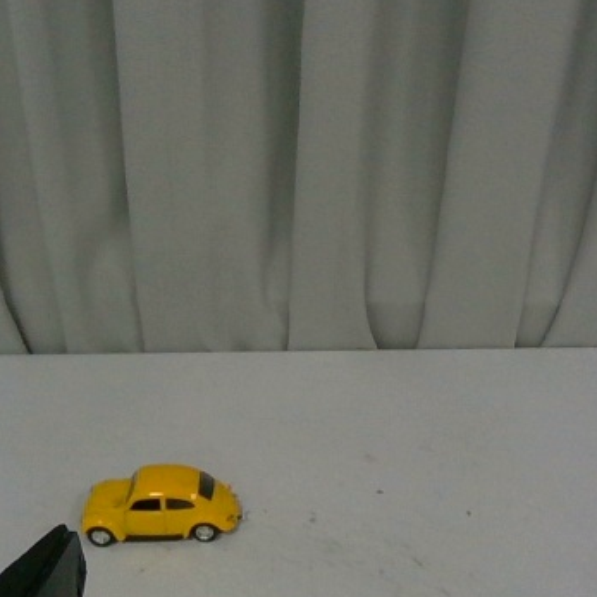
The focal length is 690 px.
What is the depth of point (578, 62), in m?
0.542
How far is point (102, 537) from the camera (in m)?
0.451
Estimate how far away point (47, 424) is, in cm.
60.9
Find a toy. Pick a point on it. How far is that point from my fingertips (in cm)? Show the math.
Where the fingertips would meet: at (327, 530), depth: about 10.0 cm
Toy: at (167, 501), depth: about 43.2 cm
Forward = object depth - fingertip depth = 43.2 - 10.0 = 33.2 cm
Right of the fingertips: about -7.5 cm
Down from the fingertips: about 5.6 cm
Straight-line distance = sqrt(forward^2 + right^2 + down^2) = sqrt(33.2^2 + (-7.5)^2 + 5.6^2) = 34.5 cm
